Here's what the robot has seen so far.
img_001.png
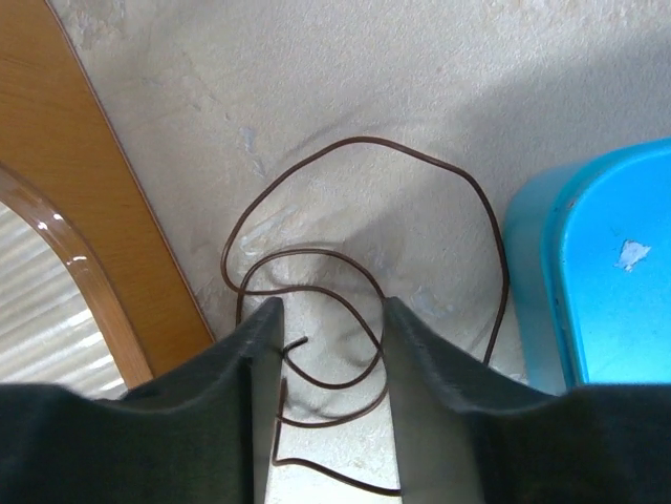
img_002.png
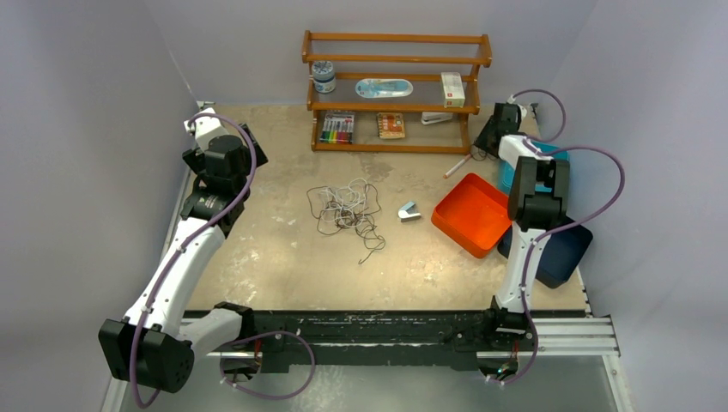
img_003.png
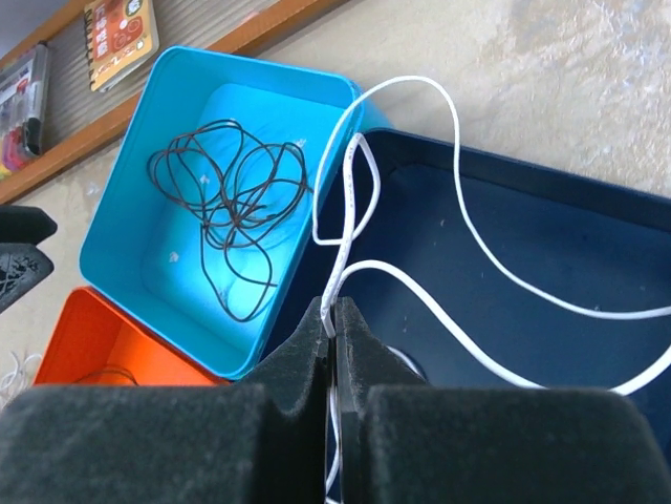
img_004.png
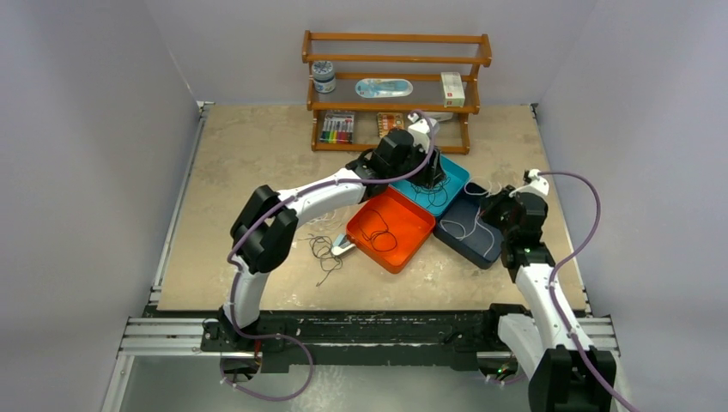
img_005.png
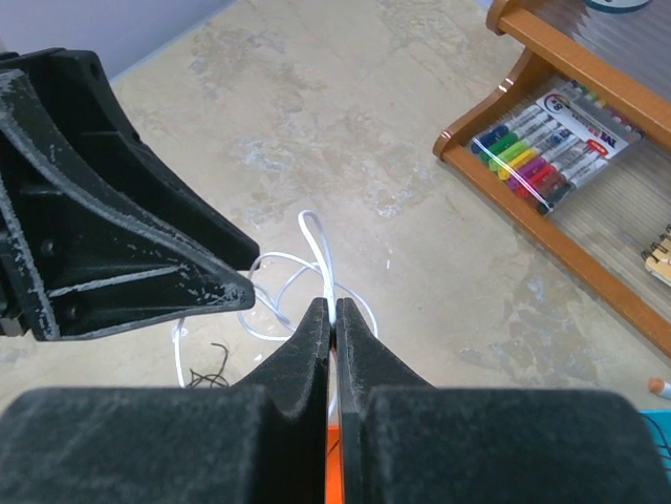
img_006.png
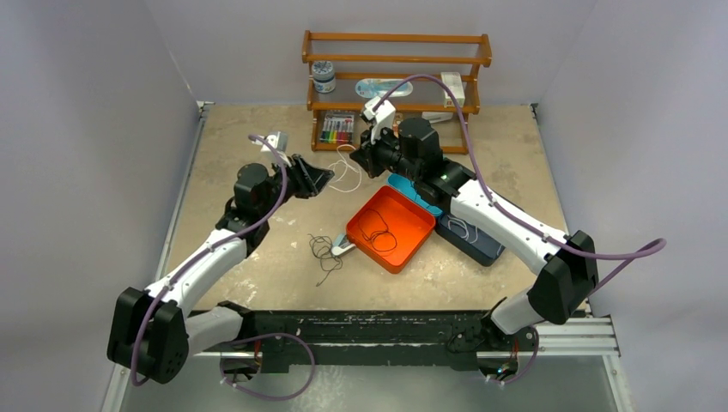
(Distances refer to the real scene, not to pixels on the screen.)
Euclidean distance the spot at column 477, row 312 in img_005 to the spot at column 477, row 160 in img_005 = 5.9 inches.
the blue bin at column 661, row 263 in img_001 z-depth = 5.6 inches.
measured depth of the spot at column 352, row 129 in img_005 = 20.3 inches.
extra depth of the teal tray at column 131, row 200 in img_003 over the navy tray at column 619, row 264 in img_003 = 5.3 inches.
